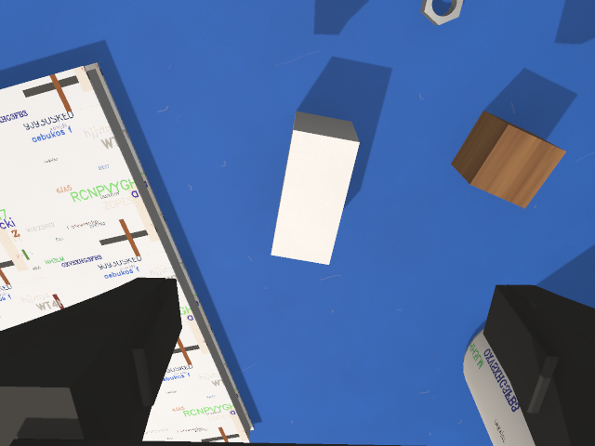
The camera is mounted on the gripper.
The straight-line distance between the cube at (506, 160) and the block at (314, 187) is 7.2 centimetres.
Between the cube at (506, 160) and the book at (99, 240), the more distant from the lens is the book.
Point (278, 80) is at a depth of 17.6 centimetres.
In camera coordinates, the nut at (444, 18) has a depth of 15.8 centimetres.
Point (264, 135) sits 18.6 centimetres from the camera.
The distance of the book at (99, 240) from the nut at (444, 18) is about 16.9 centimetres.
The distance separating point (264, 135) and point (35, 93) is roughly 9.0 centimetres.
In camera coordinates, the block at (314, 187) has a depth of 16.1 centimetres.
